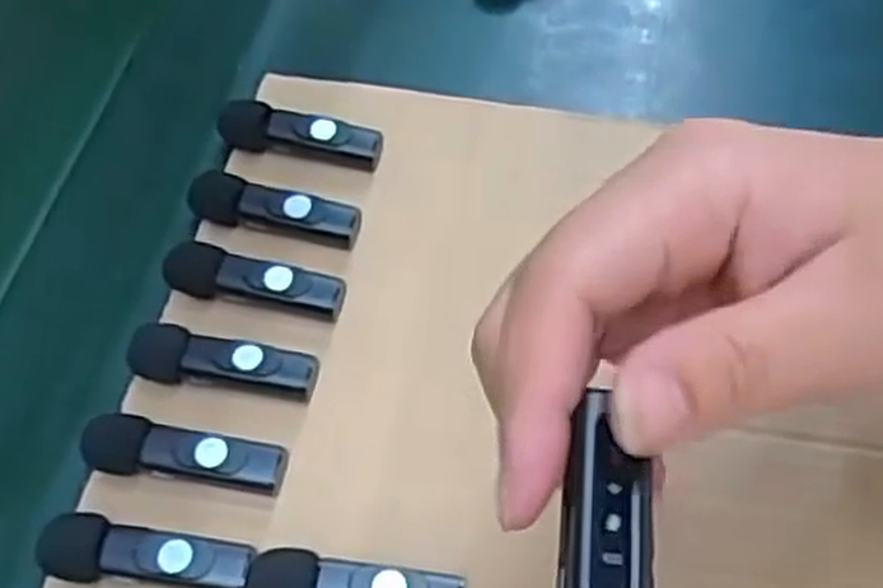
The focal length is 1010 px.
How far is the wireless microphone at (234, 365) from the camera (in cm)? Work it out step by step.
Edge pixels: (128, 345), (314, 383)
Actual span across the view ~ 6.6 cm
Apparent span = sqrt((314 - 128)**2 + (383 - 345)**2) = 190 px
Depth = focal length * actual span / apparent span = 1010 * 6.6 / 190 = 35.1 cm
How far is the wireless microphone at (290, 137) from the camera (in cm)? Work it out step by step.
Edge pixels: (217, 121), (382, 146)
Actual span across the view ~ 6.8 cm
Apparent span = sqrt((382 - 217)**2 + (146 - 121)**2) = 167 px
Depth = focal length * actual span / apparent span = 1010 * 6.8 / 167 = 41.1 cm
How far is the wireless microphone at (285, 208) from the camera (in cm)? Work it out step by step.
Edge pixels: (188, 190), (358, 234)
Actual span across the view ~ 6.7 cm
Apparent span = sqrt((358 - 188)**2 + (234 - 190)**2) = 176 px
Depth = focal length * actual span / apparent span = 1010 * 6.7 / 176 = 38.4 cm
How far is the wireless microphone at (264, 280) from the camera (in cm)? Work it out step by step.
Edge pixels: (163, 261), (340, 307)
Actual span across the view ~ 6.7 cm
Apparent span = sqrt((340 - 163)**2 + (307 - 261)**2) = 183 px
Depth = focal length * actual span / apparent span = 1010 * 6.7 / 183 = 37.0 cm
